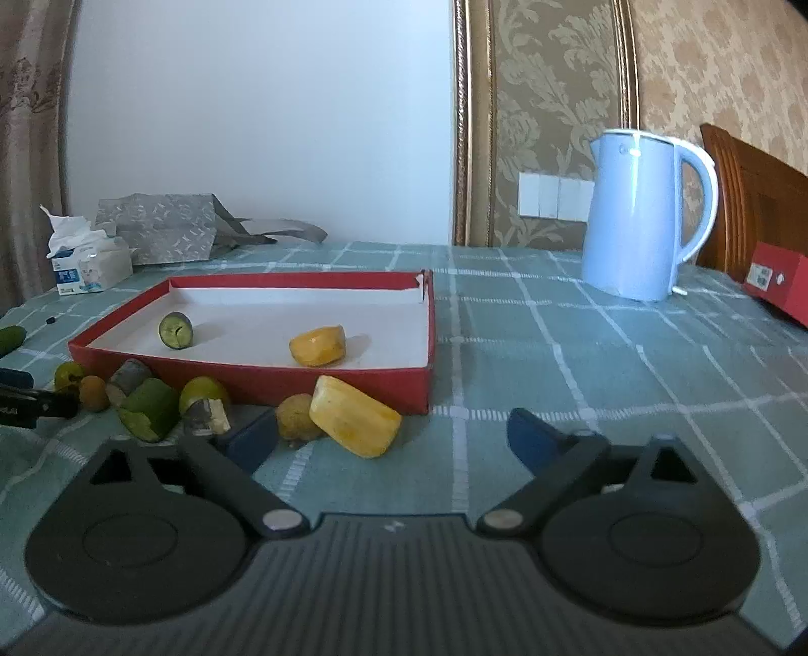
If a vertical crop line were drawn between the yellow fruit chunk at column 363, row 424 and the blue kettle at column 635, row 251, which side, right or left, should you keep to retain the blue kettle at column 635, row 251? right
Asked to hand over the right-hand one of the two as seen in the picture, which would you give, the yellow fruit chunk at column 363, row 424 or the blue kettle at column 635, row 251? the blue kettle
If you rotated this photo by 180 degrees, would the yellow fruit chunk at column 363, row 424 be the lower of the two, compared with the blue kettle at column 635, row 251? no
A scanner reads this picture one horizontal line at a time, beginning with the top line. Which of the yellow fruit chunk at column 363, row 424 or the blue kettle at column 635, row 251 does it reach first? the blue kettle
